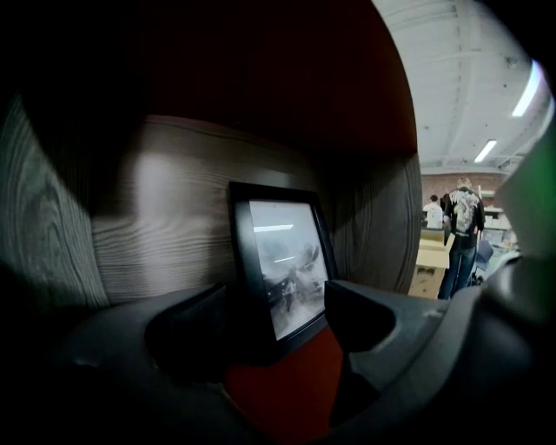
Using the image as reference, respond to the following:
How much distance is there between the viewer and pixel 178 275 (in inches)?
3.54

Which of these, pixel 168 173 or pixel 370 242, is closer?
pixel 168 173

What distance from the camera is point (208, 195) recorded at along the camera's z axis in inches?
4.03

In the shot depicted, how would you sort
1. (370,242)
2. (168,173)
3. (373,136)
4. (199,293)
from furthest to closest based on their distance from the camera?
(370,242)
(373,136)
(168,173)
(199,293)

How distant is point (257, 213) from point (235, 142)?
7.3 centimetres

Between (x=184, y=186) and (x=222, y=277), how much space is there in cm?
8.8

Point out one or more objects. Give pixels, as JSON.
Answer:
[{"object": "person", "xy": [460, 229]}]

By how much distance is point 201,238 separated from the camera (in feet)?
0.33

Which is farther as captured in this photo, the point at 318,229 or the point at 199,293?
the point at 318,229

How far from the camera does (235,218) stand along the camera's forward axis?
4.12 inches

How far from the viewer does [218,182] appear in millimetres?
107

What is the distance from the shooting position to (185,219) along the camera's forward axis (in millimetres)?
93

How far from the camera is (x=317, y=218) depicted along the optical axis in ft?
0.50

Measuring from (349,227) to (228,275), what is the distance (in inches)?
7.32

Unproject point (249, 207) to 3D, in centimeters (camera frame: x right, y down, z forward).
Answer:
(-2.6, -1.2, 11.5)

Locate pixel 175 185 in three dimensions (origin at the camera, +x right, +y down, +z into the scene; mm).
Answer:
(-81, -27, 86)

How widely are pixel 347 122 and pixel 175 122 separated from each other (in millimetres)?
150

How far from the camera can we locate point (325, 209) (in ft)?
0.65
